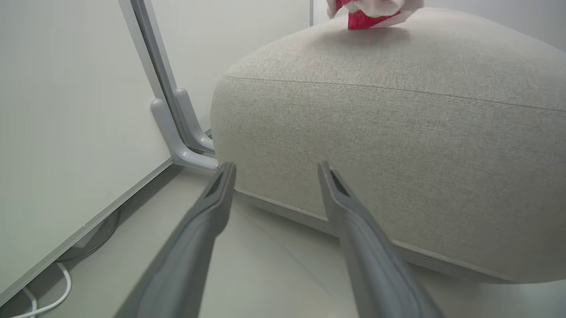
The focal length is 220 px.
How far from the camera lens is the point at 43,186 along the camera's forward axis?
35.5 centimetres

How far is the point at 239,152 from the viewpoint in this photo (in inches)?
14.41

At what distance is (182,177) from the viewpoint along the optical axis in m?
0.65

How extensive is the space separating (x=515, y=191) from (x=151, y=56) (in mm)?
683

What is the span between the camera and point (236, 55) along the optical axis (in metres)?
0.76

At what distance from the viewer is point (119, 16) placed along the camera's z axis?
1.354 ft

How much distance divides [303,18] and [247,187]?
114.8 cm

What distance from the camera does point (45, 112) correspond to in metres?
0.34

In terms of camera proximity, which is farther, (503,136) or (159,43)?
(159,43)

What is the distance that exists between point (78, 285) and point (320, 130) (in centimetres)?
55.5

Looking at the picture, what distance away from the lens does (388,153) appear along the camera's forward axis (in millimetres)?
248

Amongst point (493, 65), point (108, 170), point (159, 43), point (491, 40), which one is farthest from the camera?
point (159, 43)

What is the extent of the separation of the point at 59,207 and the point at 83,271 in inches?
6.02

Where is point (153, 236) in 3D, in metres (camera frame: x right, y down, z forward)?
(-0.299, 0.193, 0.491)

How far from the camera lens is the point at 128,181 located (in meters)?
0.50

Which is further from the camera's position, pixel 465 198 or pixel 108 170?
pixel 108 170

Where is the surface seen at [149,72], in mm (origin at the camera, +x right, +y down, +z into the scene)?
(-314, -189, 499)

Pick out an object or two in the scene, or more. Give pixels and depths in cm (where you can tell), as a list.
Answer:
- white cable (68, 285)
- grey foot post (174, 134): 58.8 cm
